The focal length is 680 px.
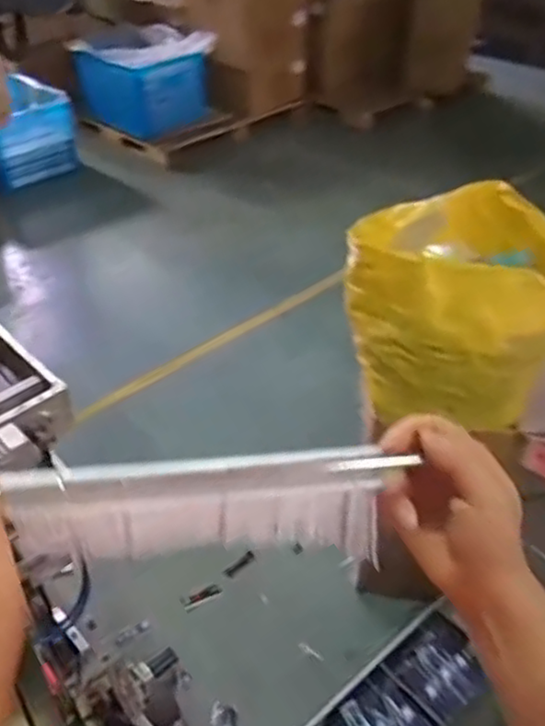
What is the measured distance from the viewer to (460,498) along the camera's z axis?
1.358ft

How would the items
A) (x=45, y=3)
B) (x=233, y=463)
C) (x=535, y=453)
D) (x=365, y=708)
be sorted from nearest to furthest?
(x=233, y=463)
(x=45, y=3)
(x=365, y=708)
(x=535, y=453)

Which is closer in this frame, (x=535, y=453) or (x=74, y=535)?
(x=74, y=535)

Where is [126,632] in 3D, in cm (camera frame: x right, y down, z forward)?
(-34.7, 63.5, 160.2)

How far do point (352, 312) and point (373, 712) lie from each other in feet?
2.264

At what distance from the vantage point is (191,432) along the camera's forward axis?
100.63 inches

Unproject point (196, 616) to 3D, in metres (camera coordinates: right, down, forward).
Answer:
(-0.184, 0.601, 1.633)

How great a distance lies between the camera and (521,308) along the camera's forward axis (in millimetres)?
1169

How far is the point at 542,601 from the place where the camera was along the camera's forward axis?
418 mm

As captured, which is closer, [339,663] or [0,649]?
[0,649]

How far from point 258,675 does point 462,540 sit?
4.462 ft

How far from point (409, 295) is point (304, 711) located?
1002 millimetres

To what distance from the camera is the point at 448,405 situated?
1.275m

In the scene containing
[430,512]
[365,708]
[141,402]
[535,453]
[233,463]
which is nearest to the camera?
[233,463]

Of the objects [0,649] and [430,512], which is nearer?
[0,649]

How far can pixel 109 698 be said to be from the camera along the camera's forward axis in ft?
3.304

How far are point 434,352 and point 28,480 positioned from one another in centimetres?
96.8

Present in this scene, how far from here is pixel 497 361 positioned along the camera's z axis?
1.238m

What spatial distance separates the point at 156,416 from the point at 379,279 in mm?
1475

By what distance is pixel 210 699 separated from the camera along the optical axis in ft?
5.219

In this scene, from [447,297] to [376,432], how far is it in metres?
0.301

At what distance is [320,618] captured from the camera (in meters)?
1.603

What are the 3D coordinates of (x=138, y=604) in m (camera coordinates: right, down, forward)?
(-0.322, 0.574, 1.620)
